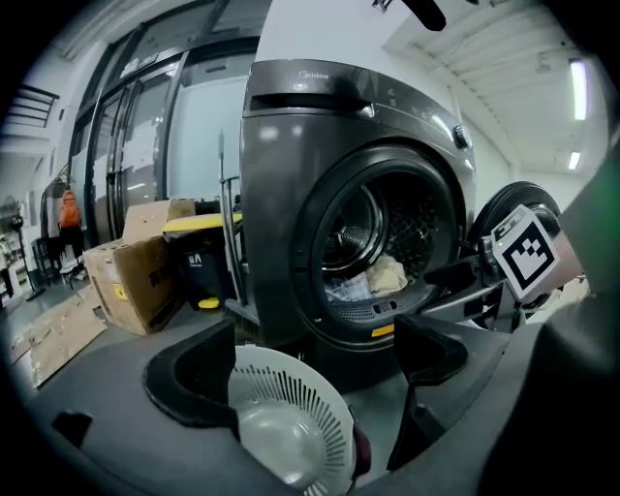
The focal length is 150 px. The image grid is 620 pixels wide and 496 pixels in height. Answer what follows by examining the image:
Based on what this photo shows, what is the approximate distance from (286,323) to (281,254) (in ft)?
0.43

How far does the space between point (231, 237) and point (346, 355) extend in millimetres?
481

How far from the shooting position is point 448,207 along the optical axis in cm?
27.9

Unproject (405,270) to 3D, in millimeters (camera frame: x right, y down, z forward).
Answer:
(311, 78, 457)

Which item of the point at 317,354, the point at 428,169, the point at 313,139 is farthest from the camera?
the point at 317,354

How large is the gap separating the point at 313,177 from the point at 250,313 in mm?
520

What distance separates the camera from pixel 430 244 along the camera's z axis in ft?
1.25

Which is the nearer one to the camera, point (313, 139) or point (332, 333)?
point (313, 139)

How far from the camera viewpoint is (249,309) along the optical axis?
1.668 ft

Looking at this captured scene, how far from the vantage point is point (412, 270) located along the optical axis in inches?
17.20

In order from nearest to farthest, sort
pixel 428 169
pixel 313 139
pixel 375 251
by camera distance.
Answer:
pixel 313 139
pixel 428 169
pixel 375 251

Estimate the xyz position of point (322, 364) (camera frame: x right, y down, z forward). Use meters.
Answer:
(0.018, 0.281, 0.300)

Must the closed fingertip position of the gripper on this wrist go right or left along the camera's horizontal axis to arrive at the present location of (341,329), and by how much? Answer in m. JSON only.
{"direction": "right", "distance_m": 0.049}

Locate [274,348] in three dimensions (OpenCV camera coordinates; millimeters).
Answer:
(-82, 204, 261)

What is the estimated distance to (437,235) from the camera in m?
0.35

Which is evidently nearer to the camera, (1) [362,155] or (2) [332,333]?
(1) [362,155]

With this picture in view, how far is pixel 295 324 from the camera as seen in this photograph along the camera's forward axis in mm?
251

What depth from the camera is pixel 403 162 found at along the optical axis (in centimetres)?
21.4

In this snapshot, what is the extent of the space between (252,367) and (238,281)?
11.92 inches

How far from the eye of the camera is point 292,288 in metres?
0.23

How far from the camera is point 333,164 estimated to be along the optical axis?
188 millimetres

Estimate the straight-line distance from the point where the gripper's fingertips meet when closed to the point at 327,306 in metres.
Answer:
0.17

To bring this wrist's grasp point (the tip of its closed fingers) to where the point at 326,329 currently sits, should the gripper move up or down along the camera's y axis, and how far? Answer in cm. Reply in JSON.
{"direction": "down", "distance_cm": 11.5}

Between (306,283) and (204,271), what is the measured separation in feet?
2.31

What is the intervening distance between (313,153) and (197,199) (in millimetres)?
1437

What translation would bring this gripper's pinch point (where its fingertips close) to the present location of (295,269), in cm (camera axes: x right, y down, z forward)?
(-3.7, -2.0, 11.5)

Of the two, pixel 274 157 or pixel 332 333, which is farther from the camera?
pixel 332 333
